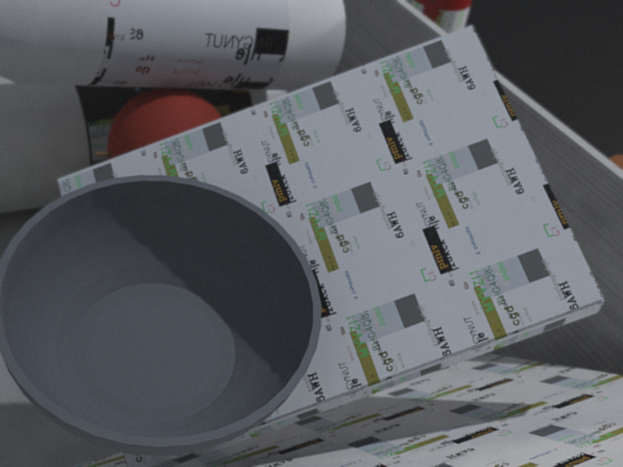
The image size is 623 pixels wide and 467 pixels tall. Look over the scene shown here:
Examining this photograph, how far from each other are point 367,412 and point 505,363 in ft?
0.284

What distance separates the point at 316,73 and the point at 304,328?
25.5cm

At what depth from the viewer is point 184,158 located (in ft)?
1.226

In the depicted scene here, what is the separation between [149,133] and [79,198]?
164 mm

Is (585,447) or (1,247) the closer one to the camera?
(585,447)

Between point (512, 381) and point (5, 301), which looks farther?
point (512, 381)

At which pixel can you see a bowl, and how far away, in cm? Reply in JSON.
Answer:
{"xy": [156, 314], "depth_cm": 34.0}

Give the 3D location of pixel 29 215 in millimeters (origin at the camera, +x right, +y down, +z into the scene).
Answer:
(-187, -12, 578)

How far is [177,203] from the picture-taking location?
1.126ft

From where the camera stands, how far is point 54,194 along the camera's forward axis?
0.555 m

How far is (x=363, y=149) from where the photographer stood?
363 mm

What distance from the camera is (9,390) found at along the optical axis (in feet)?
1.509

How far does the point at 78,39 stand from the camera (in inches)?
17.43

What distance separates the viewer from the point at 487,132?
1.172 feet

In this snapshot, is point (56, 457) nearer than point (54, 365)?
No

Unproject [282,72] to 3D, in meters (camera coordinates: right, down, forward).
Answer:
(-0.018, -0.097, 0.521)

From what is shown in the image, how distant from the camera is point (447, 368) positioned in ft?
1.459
